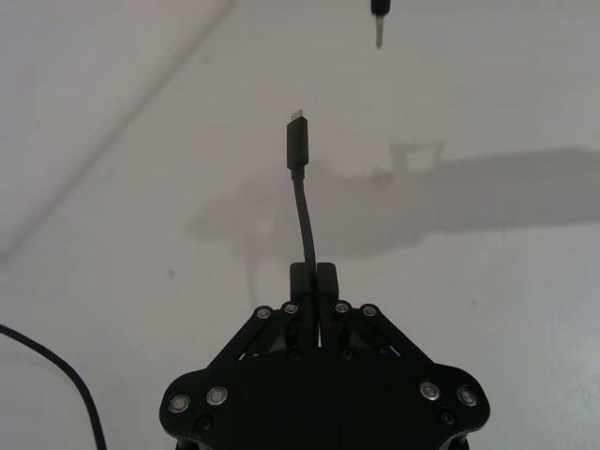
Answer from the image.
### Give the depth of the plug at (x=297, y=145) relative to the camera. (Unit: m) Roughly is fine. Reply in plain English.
Along the camera's viewing axis, the plug at (x=297, y=145) is 0.19 meters out.

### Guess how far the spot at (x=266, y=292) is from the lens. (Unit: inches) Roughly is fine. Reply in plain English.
The distance between the lens and the spot at (x=266, y=292) is 11 inches.

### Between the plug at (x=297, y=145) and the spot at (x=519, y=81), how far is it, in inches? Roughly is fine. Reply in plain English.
The distance separating the spot at (x=519, y=81) and the plug at (x=297, y=145) is roughly 10 inches.

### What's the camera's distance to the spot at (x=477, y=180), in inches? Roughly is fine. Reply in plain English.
The z-distance from the camera to the spot at (x=477, y=180) is 11 inches.

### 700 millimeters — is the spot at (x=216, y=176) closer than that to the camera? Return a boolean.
True

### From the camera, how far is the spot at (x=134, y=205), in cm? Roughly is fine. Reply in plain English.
Seen from the camera, the spot at (x=134, y=205) lies at a depth of 35 centimeters.

